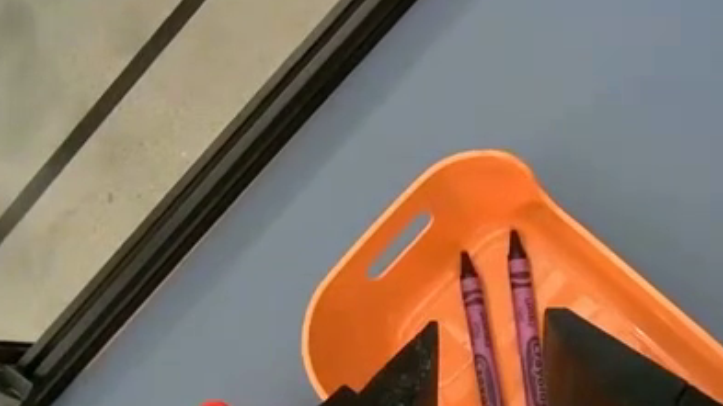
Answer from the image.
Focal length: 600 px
[request] How far away from the viewer does point (144,344) sit in mm?
[reply] 319mm.
[request] Would you say point (482,135) is behind point (166,351), depth-wise, from the camera's view?
[reply] No.
[request] Estimate the distance from the camera to point (157,157). Answer in mm.
[reply] 1552mm.
[request] Point (455,316) — depth in mm?
[reply] 244mm.
